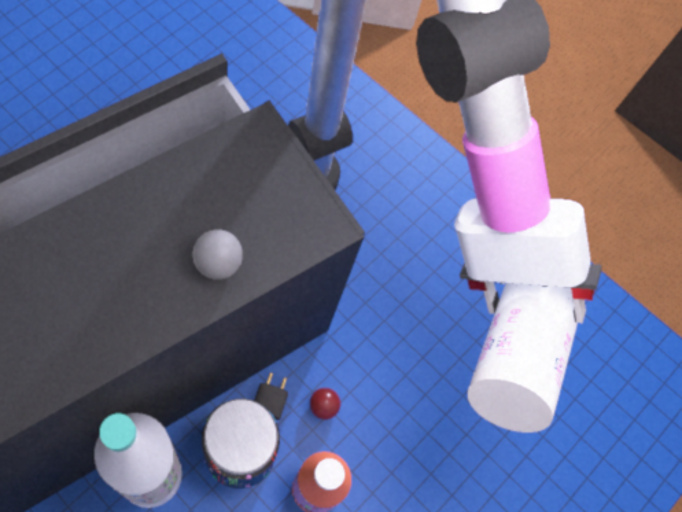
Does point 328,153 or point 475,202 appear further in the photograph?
point 328,153

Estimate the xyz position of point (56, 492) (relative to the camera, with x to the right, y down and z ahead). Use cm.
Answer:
(-34.2, 28.5, 91.1)

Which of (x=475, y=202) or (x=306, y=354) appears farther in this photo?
(x=306, y=354)

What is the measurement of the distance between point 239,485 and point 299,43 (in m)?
0.68

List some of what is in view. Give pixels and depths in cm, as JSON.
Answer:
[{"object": "ball", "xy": [217, 254], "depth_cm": 67.9}, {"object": "plug", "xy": [272, 397], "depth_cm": 96.7}, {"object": "bottle", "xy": [137, 459], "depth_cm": 72.0}]

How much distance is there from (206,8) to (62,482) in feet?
2.47

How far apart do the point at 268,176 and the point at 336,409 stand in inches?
13.53

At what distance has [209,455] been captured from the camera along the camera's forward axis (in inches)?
33.06

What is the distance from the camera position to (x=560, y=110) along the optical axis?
2.02 metres

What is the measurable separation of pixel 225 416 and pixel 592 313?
53.7 centimetres

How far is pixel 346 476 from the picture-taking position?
0.85 metres

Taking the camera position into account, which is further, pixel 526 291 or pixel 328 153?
pixel 328 153

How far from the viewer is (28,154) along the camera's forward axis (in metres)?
0.75

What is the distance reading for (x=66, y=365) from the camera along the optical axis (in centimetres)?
66.7

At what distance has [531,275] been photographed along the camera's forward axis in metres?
0.63

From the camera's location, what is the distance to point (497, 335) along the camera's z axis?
649 mm

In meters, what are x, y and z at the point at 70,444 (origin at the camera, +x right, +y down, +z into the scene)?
(-0.274, 0.191, 0.766)

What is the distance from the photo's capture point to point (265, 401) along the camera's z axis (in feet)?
3.16
